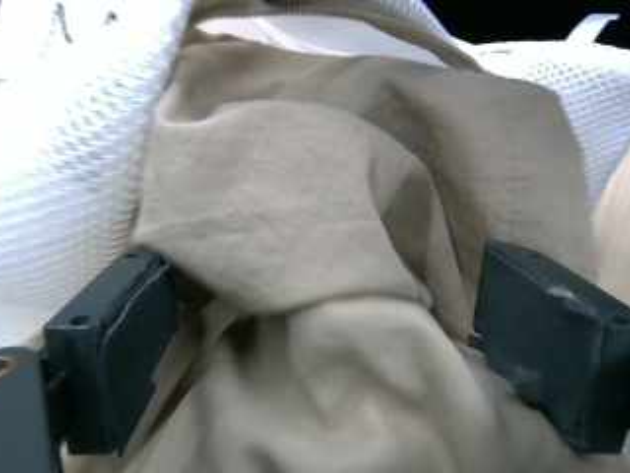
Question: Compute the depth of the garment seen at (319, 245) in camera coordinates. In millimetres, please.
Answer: I'd say 82 mm.

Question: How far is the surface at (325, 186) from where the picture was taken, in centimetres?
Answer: I'd estimate 8.3 cm.

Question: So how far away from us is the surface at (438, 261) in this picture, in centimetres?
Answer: I'd estimate 10.4 cm.

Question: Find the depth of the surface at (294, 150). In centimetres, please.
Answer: I'd say 8.4 cm.

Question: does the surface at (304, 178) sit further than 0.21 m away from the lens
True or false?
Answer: False

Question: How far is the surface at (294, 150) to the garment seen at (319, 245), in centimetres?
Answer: I'd say 1.9 cm.

